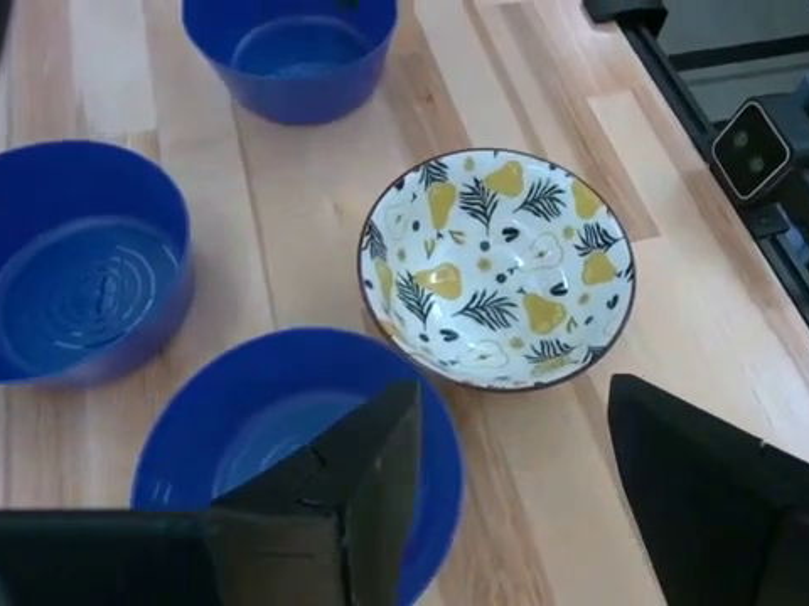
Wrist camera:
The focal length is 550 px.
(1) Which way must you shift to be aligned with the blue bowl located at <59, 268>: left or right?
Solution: Left.
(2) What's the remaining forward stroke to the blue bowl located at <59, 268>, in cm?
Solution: About 16.7 cm.
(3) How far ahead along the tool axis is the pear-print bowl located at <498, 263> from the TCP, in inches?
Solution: About 7.2 in.
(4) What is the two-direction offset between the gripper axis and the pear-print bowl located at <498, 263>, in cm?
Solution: 0.4 cm to the right / 2.1 cm down.
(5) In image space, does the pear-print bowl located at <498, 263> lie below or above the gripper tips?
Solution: Above.
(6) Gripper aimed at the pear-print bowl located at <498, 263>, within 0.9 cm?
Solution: No.
